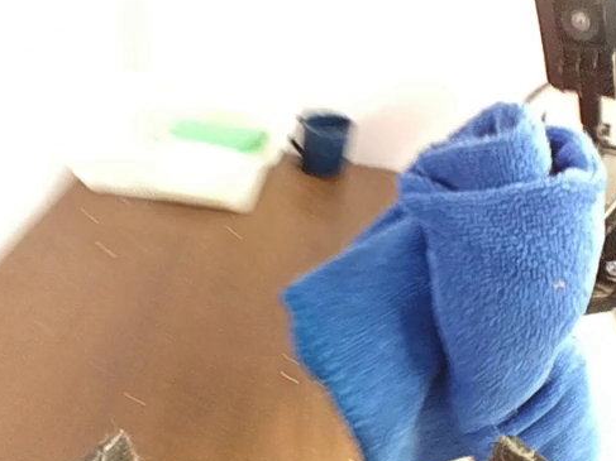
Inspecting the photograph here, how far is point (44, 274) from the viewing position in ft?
1.537

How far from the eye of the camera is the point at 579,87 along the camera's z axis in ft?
0.453

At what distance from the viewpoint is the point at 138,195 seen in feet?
1.992

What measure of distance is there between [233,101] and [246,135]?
0.393 feet

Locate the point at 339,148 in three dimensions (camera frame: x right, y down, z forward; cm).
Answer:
(5.0, -13.0, 66.6)

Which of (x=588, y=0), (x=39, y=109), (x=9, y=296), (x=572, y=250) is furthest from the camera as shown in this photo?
(x=39, y=109)

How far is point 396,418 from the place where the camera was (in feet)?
0.391

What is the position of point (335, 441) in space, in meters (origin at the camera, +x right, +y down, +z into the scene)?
(0.025, 0.192, 0.354)

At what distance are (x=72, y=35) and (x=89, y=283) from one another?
0.403 m

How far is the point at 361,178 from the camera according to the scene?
715mm

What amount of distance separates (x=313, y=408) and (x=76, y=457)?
227mm

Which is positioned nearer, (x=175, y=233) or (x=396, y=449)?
(x=396, y=449)

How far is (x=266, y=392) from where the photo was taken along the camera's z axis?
1.274 ft

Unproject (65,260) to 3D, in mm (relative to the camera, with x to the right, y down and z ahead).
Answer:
(-316, 37, 492)

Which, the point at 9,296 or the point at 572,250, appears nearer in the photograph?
the point at 572,250

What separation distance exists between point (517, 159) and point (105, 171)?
1.971 ft

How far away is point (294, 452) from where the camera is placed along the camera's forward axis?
341mm

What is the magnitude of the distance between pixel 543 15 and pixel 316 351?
0.477 feet

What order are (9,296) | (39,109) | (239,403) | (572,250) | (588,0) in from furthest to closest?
1. (39,109)
2. (9,296)
3. (239,403)
4. (588,0)
5. (572,250)

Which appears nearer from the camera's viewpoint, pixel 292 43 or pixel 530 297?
pixel 530 297

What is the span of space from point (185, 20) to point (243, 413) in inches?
26.90

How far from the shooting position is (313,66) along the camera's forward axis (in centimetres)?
72.8

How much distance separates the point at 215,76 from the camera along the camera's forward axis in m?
0.773
